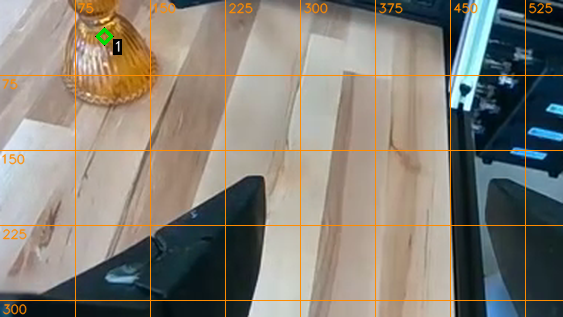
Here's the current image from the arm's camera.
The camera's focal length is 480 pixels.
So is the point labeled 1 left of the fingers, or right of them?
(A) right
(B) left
B
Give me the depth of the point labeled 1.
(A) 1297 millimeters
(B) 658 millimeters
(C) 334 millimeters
C
